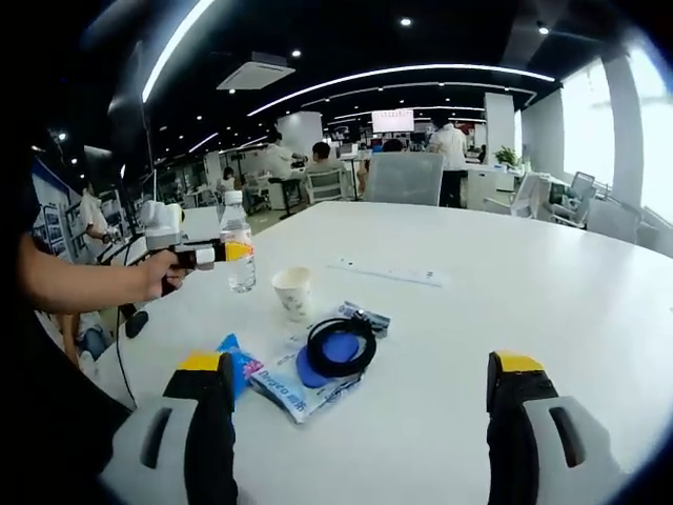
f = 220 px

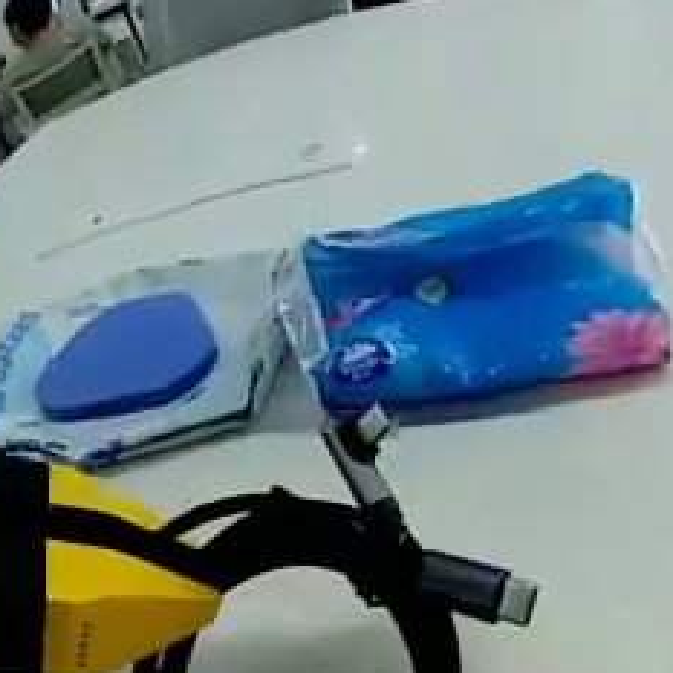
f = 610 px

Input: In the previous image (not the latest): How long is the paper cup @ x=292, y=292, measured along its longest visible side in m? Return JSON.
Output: {"answer_m": 0.098}
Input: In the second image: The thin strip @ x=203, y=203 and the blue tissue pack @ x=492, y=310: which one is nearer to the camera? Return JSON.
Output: {"answer": "blue tissue pack"}
